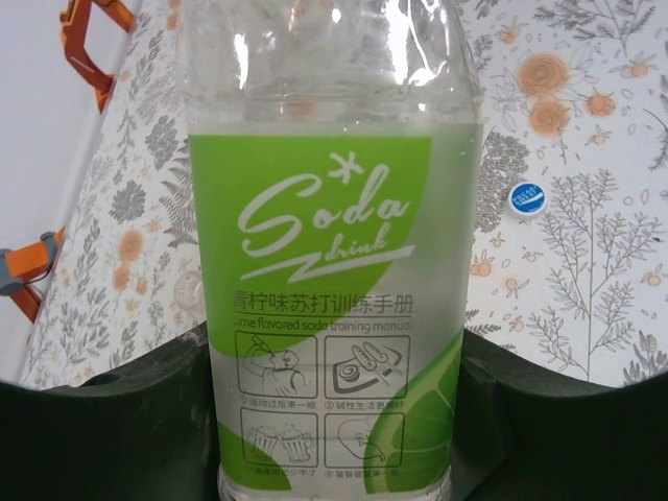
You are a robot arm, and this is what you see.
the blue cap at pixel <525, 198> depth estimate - 32.7 cm
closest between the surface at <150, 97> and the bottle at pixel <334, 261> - The bottle at pixel <334, 261>
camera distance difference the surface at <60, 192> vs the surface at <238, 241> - 51.8 cm
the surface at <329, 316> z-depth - 7.3 cm
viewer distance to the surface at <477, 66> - 38.0 cm
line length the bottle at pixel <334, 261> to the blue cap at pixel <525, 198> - 30.4 cm
